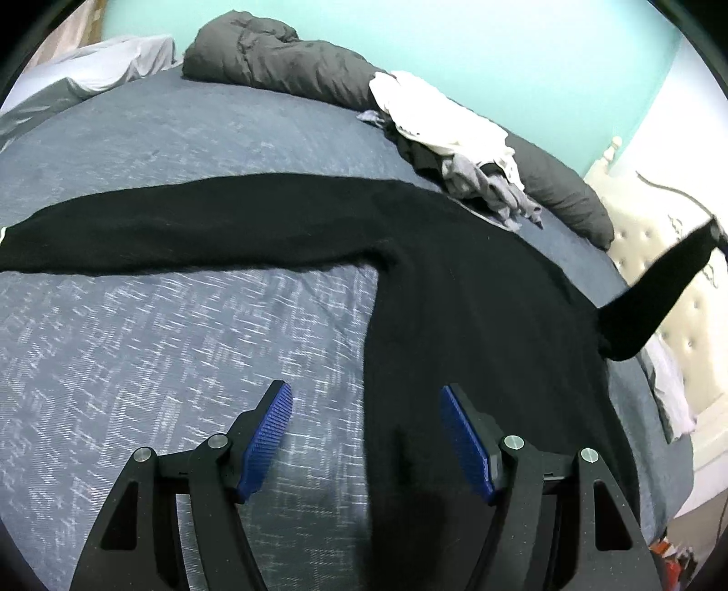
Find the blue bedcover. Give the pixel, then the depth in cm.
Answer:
[159, 341], 14.3 cm

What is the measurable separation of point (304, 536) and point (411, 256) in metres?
0.245

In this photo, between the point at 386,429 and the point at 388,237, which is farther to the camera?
the point at 388,237

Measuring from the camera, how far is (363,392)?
0.628 feet

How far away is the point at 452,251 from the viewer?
32.9 centimetres

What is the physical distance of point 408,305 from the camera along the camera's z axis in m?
0.234

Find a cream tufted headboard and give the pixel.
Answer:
(660, 255)

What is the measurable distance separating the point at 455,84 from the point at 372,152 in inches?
31.98

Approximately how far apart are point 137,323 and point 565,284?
62.6cm

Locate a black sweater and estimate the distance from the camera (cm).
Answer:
[455, 282], 28.5 cm

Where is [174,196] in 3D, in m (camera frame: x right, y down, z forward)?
(-0.174, -0.104, 0.199)

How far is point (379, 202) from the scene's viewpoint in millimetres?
318

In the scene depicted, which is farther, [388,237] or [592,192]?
[592,192]

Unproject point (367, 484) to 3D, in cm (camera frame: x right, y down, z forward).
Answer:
(0.2, 10.8, 15.0)

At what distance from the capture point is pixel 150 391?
124 millimetres

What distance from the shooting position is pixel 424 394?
196 millimetres

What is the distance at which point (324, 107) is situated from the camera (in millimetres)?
593

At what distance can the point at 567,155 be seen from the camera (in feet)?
3.258

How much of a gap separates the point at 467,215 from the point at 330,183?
0.252m
